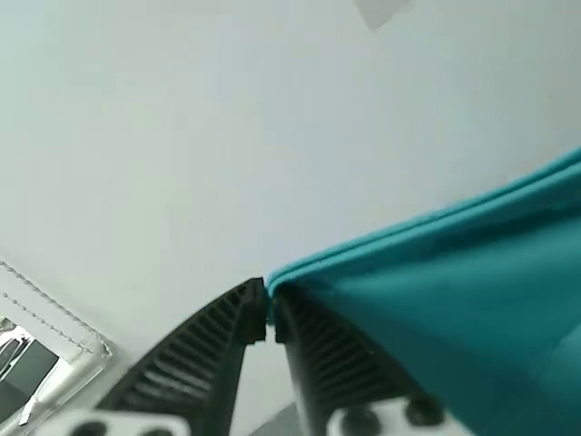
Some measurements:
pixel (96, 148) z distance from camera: 44.6 cm.
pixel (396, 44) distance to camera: 46.5 cm.
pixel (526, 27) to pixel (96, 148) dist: 51.0 cm.
